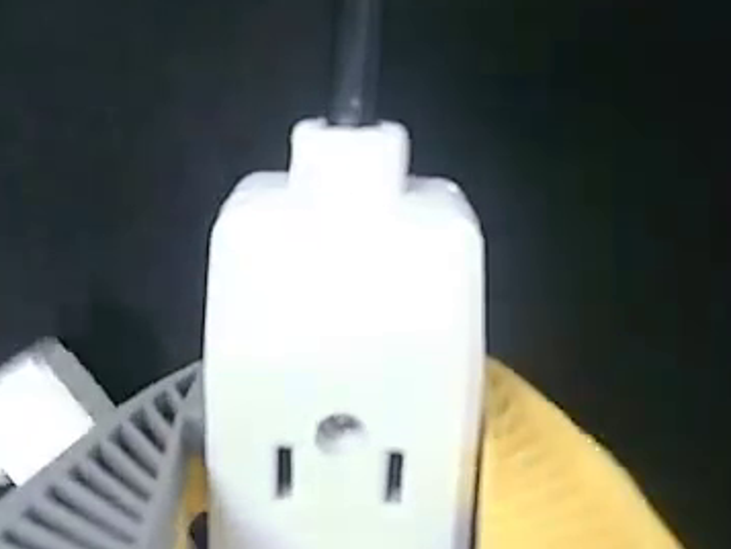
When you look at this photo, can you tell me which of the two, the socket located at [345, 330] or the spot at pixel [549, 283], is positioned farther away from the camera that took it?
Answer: spot at pixel [549, 283]
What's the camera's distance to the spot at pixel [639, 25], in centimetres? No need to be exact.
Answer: 22
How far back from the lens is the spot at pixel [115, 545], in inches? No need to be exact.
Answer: 4
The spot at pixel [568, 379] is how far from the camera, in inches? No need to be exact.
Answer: 9
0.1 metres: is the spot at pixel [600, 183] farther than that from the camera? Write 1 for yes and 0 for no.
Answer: 1
